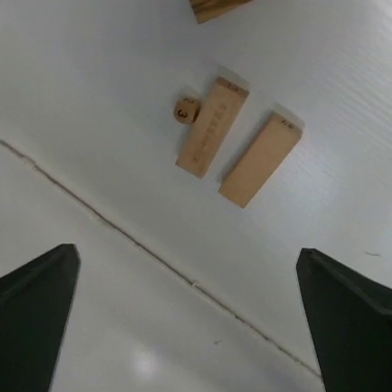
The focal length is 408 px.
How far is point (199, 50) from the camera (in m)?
0.282
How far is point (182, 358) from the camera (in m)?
0.449
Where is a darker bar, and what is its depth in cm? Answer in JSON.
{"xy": [212, 128], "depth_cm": 29.4}
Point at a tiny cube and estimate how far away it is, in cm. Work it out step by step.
Position in the image: (186, 109)
Edges: (182, 123), (191, 96)
Apparent size = √((191 − 182)² + (123 − 96)²) = 28 px
Physical size ≈ 2.1 cm
Depth = focal length × physical size / apparent size = 408 × 2.1 / 28 = 30.6 cm
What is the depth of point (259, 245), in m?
0.347
